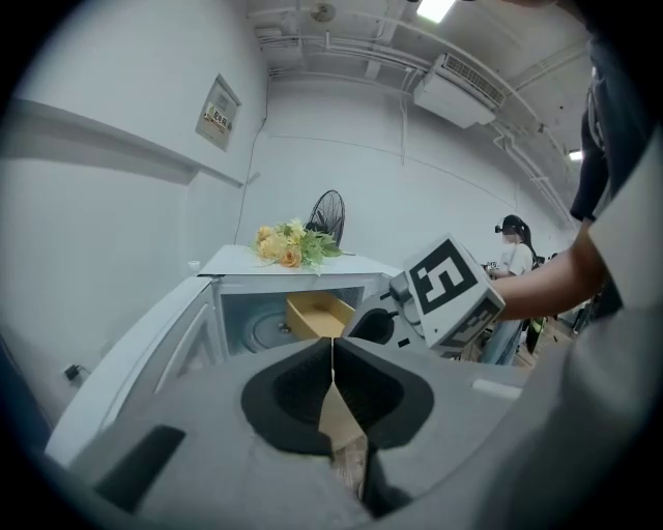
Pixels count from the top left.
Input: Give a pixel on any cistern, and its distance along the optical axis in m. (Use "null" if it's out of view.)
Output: null
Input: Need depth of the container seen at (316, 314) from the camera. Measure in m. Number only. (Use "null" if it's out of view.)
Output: 0.35
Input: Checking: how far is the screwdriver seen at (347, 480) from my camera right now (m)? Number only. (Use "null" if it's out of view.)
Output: null
